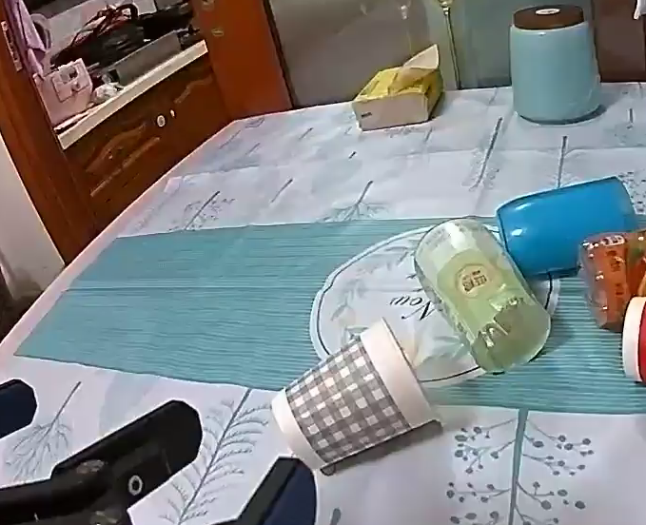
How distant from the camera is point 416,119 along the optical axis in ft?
2.535

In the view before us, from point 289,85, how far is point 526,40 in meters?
0.485

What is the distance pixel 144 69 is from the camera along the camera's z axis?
184.9 centimetres

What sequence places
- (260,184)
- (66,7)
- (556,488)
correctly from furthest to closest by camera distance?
(66,7)
(260,184)
(556,488)

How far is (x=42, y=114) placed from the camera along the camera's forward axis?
138.2cm

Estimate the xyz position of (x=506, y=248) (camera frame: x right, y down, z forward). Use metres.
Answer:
(0.137, -0.011, 0.421)

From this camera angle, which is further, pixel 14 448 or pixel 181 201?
pixel 181 201

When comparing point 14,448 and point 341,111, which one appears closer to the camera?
point 14,448

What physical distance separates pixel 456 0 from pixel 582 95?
28.9 centimetres

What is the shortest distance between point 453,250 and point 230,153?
1.931ft

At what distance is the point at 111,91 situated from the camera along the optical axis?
1.677 m

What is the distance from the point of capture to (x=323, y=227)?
608mm

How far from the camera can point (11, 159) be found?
1.401m

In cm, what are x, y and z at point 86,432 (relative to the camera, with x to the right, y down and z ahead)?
(-21.5, 13.8, 46.7)

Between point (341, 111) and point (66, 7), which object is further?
point (66, 7)

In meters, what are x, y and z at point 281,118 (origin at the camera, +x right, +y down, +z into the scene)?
(-0.079, -0.242, 0.976)

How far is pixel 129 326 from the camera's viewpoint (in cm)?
57.9

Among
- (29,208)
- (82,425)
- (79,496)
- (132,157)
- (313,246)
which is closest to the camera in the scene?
(79,496)

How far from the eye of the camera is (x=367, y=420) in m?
0.322

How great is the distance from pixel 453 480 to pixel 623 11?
2.422 feet

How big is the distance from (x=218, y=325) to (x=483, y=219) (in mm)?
264

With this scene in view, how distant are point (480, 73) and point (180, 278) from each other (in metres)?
0.561

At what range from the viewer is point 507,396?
0.352 m
